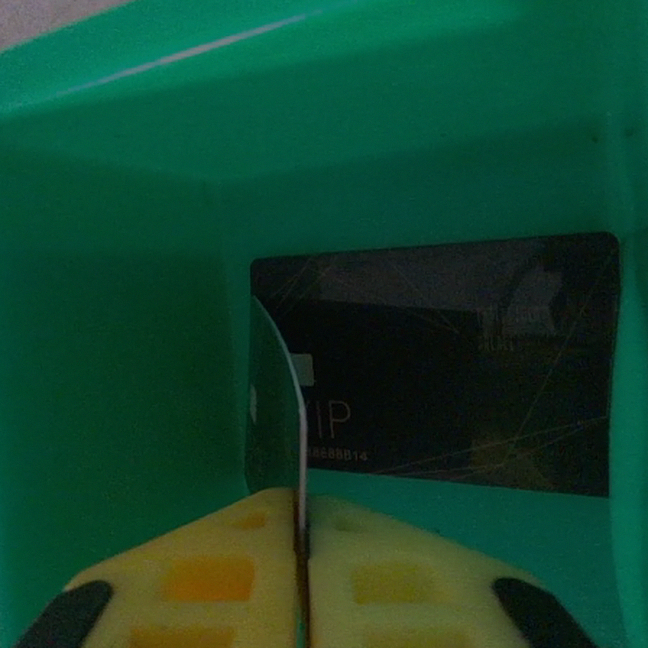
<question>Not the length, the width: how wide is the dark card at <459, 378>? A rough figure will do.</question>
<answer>I'd put it at 3 inches.</answer>
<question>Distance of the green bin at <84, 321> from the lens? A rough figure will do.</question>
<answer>Around 5 inches.</answer>
